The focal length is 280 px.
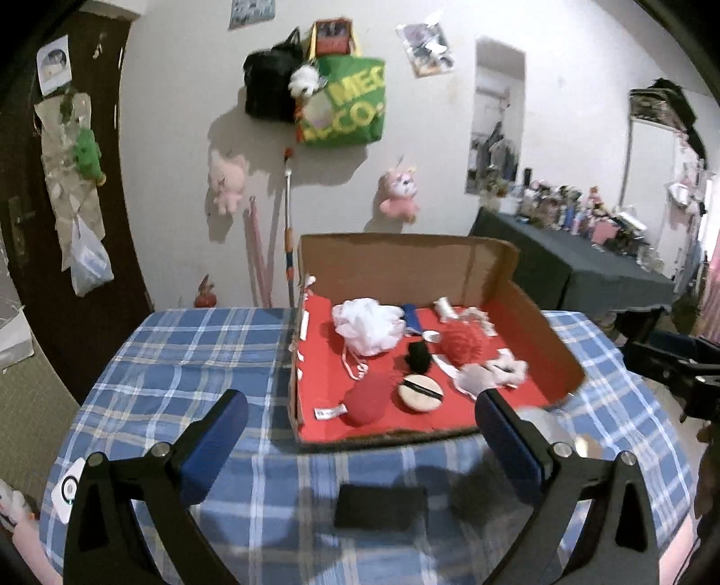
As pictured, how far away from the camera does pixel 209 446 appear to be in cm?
7.2

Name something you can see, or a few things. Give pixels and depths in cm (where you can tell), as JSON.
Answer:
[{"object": "dark red sponge", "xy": [369, 398], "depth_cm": 29.2}, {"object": "white mesh pouf", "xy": [367, 326]}, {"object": "round powder puff", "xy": [419, 394], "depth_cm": 30.8}, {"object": "blue plaid table", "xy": [189, 356], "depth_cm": 36.2}, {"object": "cardboard box", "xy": [531, 311], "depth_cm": 37.8}, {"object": "red mesh pouf", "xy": [464, 347]}]

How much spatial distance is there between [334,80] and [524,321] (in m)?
0.945

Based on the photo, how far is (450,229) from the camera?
4.202 ft

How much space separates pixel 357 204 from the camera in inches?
46.48

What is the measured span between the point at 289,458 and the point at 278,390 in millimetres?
102

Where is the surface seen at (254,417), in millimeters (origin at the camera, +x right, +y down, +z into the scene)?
(-124, 123, 290)

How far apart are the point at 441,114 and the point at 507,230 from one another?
0.596 m

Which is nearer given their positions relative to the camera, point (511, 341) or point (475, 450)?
point (475, 450)

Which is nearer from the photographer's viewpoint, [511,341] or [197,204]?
[511,341]

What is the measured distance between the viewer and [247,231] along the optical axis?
1.193 metres

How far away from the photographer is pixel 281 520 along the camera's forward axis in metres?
0.194

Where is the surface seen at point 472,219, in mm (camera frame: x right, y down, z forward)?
(564, -466, 1255)

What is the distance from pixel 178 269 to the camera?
49.26 inches

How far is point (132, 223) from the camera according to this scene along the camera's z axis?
3.458 feet

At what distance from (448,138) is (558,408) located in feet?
3.863

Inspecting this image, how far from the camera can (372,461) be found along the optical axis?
0.805 ft

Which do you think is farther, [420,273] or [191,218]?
[191,218]
